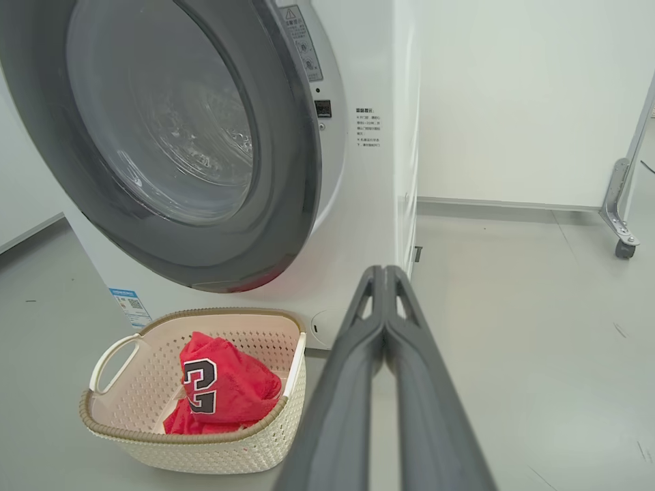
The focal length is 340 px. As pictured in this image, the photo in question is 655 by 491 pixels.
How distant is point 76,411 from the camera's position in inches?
24.22

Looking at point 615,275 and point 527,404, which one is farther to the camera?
point 615,275

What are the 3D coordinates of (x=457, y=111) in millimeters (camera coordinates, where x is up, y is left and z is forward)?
(367, -351, 898)

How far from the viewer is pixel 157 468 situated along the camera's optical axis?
510 millimetres

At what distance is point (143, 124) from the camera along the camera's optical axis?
533mm

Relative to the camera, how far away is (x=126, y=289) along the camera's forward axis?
26.78 inches

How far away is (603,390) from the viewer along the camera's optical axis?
1.670 ft

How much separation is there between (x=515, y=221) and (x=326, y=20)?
93.2cm

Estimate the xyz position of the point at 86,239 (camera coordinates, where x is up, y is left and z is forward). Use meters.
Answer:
(0.009, 0.421, 0.633)

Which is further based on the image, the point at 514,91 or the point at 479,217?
the point at 479,217

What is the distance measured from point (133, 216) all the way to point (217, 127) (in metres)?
0.18

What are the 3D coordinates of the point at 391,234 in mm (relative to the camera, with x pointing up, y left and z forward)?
(17, -87, 460)

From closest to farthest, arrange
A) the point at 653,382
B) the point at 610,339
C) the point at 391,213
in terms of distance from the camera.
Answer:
the point at 391,213
the point at 653,382
the point at 610,339

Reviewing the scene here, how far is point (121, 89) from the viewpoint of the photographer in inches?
20.02

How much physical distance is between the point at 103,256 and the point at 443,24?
893 mm

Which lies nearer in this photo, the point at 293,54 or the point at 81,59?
the point at 293,54

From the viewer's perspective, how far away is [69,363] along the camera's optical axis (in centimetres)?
72.3

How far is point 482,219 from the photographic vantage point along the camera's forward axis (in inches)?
42.44

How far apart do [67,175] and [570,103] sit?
3.476 feet

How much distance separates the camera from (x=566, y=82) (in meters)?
0.78

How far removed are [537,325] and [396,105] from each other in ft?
1.87

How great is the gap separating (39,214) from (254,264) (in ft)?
3.46

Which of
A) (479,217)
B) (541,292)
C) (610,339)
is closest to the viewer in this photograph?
(610,339)
